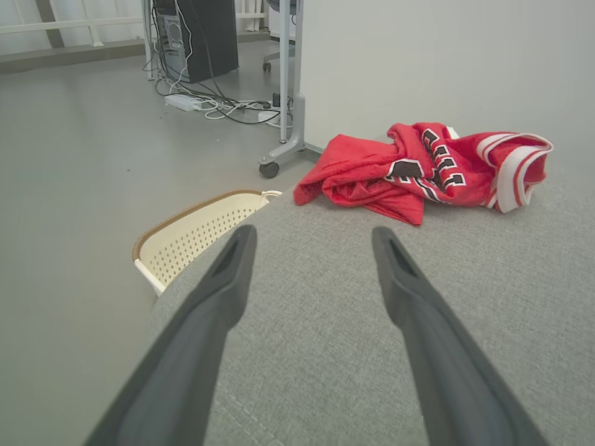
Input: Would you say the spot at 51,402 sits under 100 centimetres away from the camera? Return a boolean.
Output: true
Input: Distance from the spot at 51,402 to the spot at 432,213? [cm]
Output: 60.0
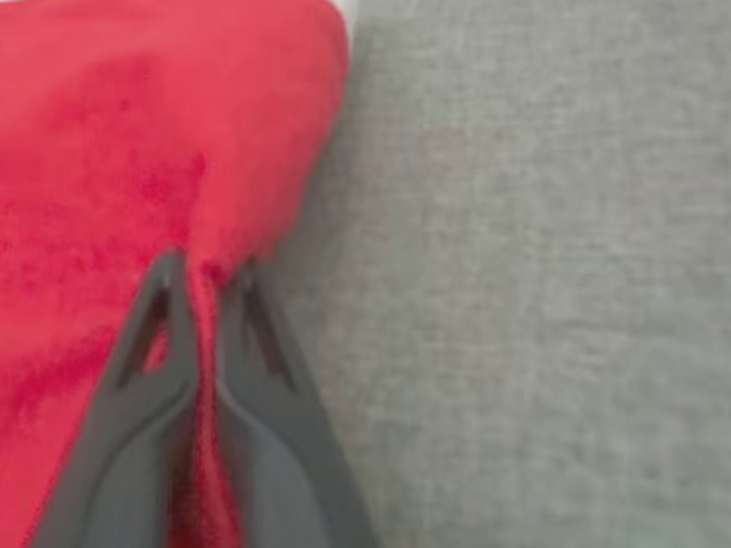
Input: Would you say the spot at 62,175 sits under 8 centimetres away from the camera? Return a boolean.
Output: false
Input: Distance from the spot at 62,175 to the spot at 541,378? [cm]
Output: 8.2
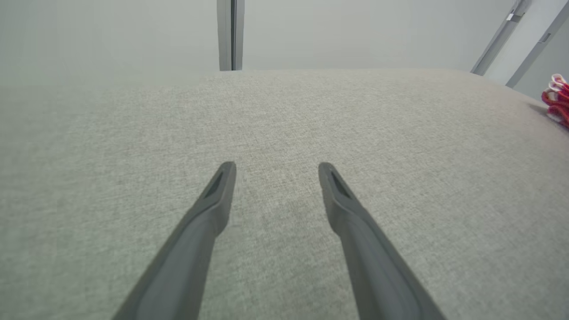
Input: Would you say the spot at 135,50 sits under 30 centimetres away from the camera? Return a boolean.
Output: false
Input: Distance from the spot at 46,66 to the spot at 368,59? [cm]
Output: 84.4
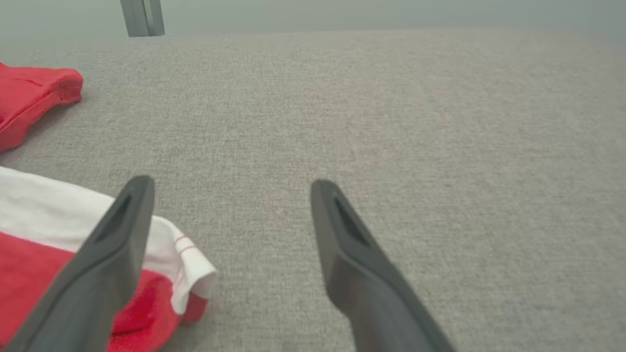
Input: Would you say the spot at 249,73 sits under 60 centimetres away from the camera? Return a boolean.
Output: true
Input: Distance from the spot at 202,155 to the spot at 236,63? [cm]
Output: 12.7
